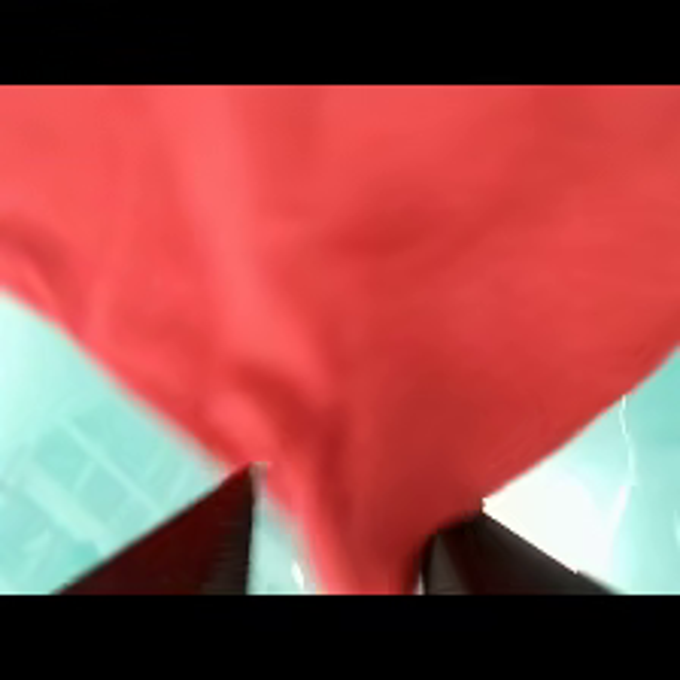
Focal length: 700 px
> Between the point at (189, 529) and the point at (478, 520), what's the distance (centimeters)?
5.5 cm
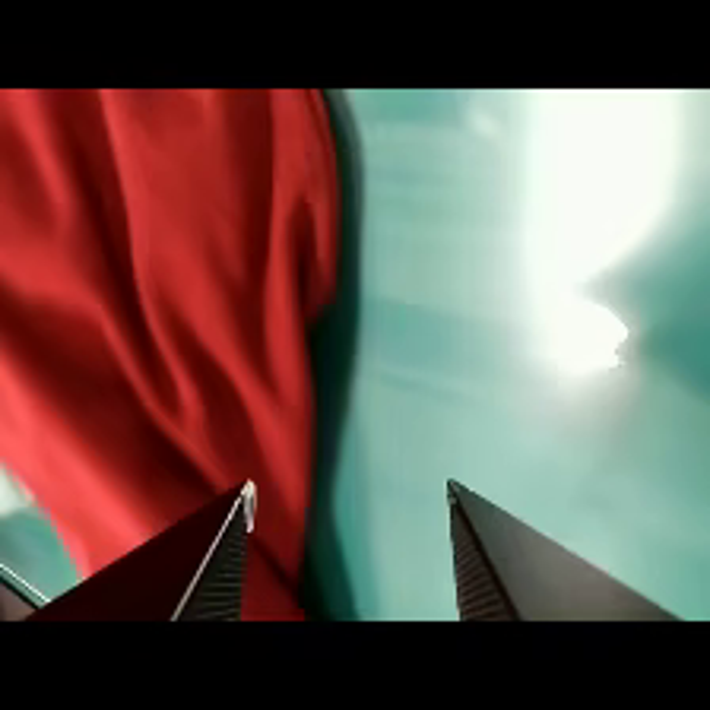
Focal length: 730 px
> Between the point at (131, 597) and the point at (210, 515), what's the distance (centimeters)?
3.7 cm
